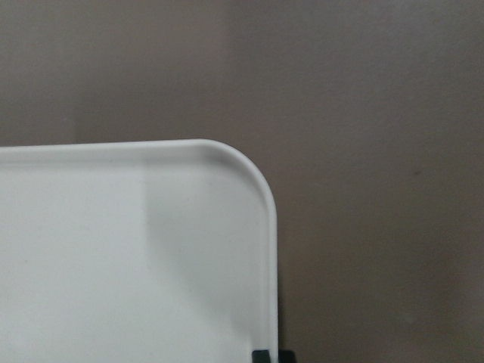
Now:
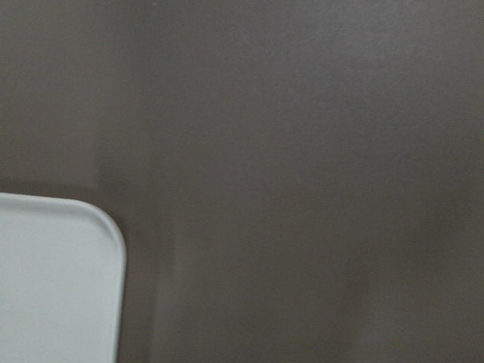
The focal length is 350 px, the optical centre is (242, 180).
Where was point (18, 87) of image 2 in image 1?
out of view
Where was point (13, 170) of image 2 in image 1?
out of view
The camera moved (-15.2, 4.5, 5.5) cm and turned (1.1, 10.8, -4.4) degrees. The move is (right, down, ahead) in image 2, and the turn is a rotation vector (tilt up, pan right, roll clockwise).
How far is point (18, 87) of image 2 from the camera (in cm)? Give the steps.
Match in image 1: out of view, so can't triangulate
Depth by eye: about 22.2 cm
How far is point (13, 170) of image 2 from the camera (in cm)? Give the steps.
Match in image 1: out of view, so can't triangulate
Depth by eye: about 22.2 cm
